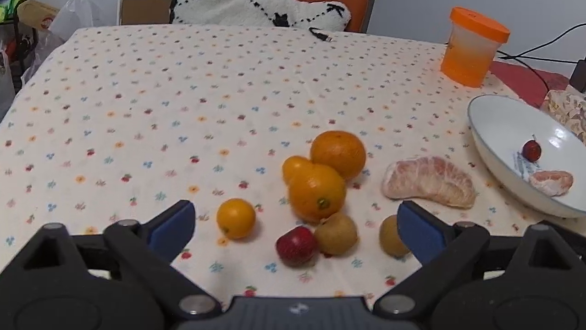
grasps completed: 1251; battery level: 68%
Prompt: camera to the red fruit at column 296, row 246 distance pls
(in cm)
Response: 19.0cm

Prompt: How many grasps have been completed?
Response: 1251 grasps have been completed.

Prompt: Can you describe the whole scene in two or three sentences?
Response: Several small round fruits in orange, brown and red sit on a patterned cloth, next to a large peeled citrus segment. A white bowl at the right holds a red fruit and a smaller peeled segment, with an orange-lidded container behind it. The dark jaws of a gripper reach in from the bottom of the view.

Prompt: To grasp the red fruit at column 296, row 246, what opening width is needed, in cm?
Response: 2.4cm

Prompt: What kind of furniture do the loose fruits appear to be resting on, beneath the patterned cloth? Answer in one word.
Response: Table

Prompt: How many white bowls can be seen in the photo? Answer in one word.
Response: One

